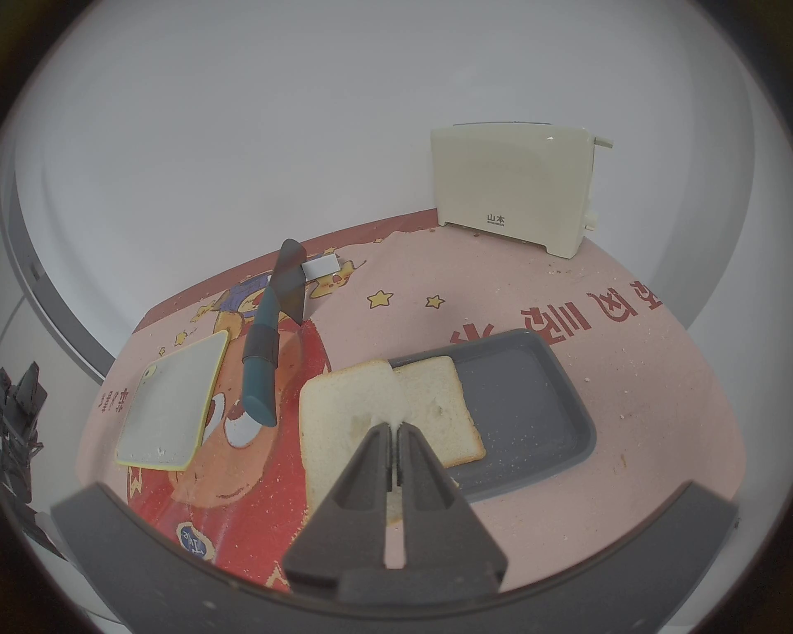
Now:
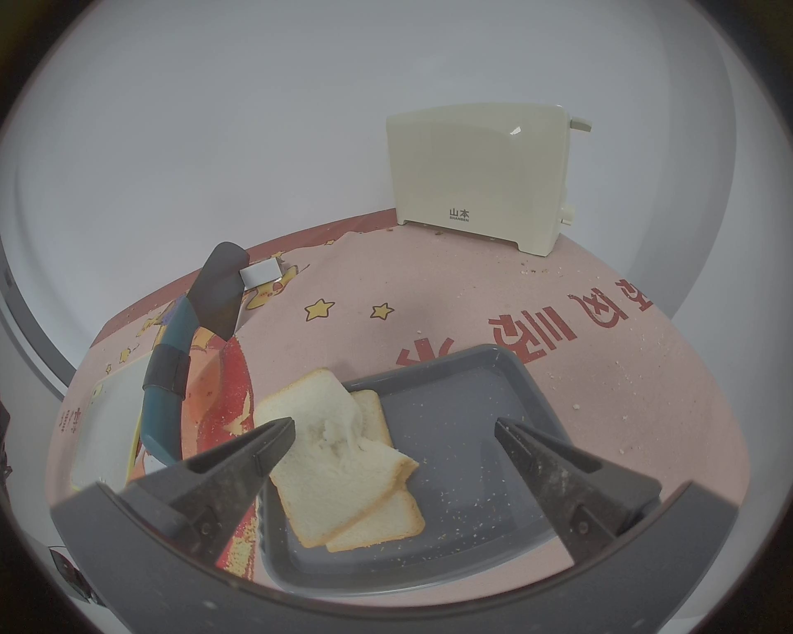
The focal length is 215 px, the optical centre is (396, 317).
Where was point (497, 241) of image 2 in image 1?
[528, 244]
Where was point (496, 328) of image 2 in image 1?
[526, 318]
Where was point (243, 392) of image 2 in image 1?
[320, 365]
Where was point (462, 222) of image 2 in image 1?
[498, 226]
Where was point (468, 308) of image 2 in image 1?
[504, 301]
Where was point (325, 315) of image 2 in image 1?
[386, 303]
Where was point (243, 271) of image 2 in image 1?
[305, 265]
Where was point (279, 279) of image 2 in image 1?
[337, 272]
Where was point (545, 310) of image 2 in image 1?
[567, 304]
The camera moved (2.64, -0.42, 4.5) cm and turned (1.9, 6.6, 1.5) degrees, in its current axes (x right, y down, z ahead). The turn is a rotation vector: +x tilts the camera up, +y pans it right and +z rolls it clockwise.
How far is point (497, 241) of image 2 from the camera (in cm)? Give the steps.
In image 1: (528, 244)
Lens distortion: too large to triangulate
Depth ≈ 24.7 cm
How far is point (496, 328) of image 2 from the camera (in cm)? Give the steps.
In image 1: (526, 318)
Lens distortion: too large to triangulate
Depth ≈ 15.4 cm
